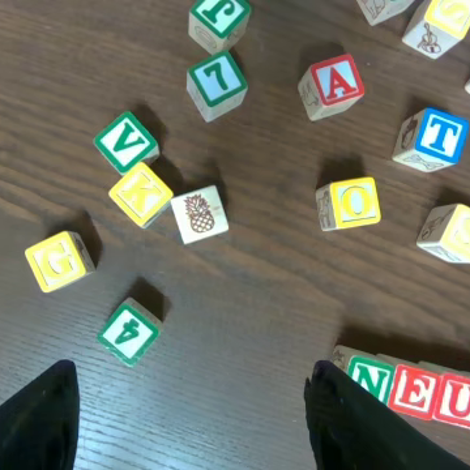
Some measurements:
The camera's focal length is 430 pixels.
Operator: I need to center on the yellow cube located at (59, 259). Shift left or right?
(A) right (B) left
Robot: (B) left
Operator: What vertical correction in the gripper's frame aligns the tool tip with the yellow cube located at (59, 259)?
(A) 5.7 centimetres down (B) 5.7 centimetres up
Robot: (A) 5.7 centimetres down
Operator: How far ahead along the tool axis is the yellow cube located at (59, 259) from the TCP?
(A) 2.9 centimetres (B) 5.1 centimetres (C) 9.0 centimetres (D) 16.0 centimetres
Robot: (D) 16.0 centimetres
